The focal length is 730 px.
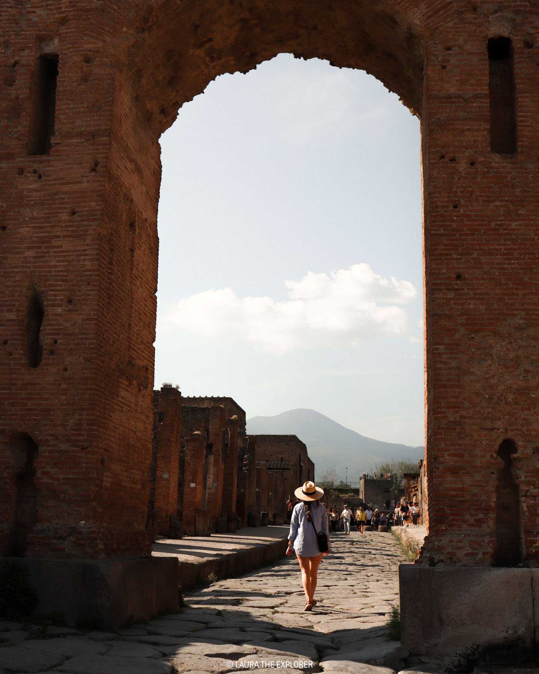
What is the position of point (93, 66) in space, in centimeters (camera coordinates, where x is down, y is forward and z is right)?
(-298, 803, -194)

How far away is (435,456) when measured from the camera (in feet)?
22.2

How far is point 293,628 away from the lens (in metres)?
7.25

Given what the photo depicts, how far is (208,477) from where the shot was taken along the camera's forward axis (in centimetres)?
2423

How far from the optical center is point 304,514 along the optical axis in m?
8.80

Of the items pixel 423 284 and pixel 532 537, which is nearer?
pixel 532 537

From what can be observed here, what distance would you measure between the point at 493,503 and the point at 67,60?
21.1 ft

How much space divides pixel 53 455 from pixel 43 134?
3.75 m

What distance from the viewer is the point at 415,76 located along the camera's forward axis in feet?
28.1

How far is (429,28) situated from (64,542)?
640cm

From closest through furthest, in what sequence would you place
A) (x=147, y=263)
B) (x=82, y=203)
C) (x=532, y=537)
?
1. (x=532, y=537)
2. (x=82, y=203)
3. (x=147, y=263)

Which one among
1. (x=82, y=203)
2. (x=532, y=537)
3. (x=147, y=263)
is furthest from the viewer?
(x=147, y=263)

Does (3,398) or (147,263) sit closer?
(3,398)

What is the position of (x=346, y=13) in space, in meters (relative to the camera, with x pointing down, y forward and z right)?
(-3.85, 8.67, 0.92)

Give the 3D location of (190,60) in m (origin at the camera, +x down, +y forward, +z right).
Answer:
(-3.49, 9.20, -0.99)

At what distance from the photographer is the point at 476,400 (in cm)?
681

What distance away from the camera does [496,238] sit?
23.5ft

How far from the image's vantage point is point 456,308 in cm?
702

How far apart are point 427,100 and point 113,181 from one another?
3451 mm

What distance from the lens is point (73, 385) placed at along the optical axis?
7.31 meters

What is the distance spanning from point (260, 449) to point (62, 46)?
45.7 meters

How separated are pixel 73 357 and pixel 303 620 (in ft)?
12.1
